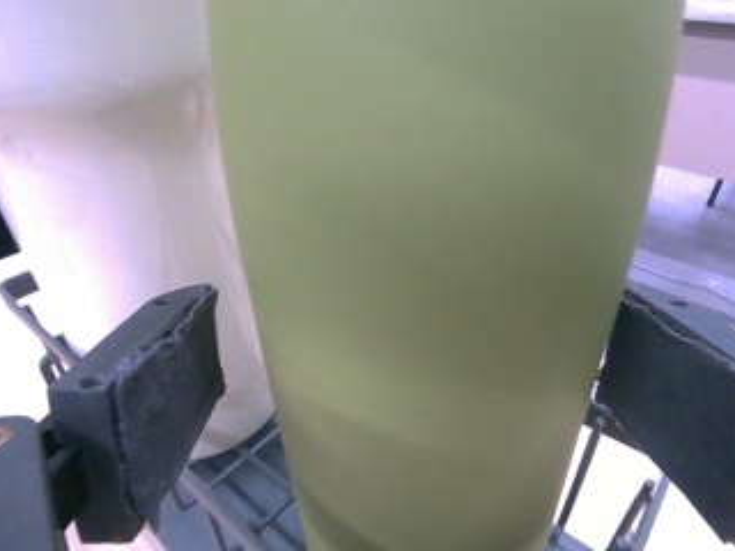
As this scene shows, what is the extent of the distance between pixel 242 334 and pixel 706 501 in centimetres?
13.8

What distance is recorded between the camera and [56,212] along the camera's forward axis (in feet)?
0.43

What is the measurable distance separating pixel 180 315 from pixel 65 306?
94 millimetres

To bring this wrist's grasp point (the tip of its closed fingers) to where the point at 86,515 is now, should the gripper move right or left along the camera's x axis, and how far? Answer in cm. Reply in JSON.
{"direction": "left", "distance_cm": 4.7}

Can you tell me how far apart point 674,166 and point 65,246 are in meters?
1.59

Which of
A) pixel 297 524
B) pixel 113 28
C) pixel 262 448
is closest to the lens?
pixel 113 28

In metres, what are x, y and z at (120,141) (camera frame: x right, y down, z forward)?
(-0.061, -0.033, 0.123)

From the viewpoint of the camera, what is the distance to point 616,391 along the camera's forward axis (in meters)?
0.09

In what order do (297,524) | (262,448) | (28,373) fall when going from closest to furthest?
(297,524), (262,448), (28,373)

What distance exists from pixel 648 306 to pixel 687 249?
1.86 metres

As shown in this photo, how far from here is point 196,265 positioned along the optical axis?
15.1 cm

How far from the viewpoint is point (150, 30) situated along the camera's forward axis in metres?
0.11

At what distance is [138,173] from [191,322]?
2.56 inches

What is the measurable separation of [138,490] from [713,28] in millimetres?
1543

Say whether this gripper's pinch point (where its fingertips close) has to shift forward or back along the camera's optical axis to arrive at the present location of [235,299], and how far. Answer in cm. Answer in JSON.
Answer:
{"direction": "forward", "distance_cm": 5.3}

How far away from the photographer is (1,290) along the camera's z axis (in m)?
0.19

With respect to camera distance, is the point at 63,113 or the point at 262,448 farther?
the point at 262,448

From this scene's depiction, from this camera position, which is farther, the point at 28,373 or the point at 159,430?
the point at 28,373

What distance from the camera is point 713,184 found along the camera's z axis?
2042mm

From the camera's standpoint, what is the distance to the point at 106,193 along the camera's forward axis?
13.1 cm

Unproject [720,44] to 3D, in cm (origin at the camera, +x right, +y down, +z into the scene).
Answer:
(85.0, -55.7, 119.5)

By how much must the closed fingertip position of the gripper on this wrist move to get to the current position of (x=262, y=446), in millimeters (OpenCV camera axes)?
(-54, 68, 105)

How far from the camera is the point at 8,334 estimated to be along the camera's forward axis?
33.2 cm

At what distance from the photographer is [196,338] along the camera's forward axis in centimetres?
8.6

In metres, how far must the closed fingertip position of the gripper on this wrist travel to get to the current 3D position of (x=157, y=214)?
0.07

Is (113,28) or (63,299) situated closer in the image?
(113,28)

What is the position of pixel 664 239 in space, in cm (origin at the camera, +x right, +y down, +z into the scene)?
(101.5, -12.1, 169.7)
